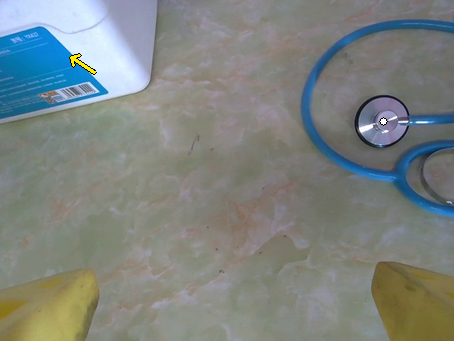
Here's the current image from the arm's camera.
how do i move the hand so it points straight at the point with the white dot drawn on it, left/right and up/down For the TCP to aim directly at the point with the white dot drawn on it, the required in-plane correction is 5.1 in right and 0.5 in up.
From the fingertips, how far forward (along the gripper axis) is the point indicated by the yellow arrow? Along where the gripper points, the separation between its tips and the point indicated by the yellow arrow is 9.3 in.
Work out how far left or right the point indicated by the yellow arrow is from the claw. Relative to the jaws, the side-to-side position of the point indicated by the yellow arrow is 6.5 in left.
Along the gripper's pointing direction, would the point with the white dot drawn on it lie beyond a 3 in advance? yes
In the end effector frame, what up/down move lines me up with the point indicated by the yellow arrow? From the hand camera's perspective, the point indicated by the yellow arrow is offset from the gripper centerline by 2.4 in up.
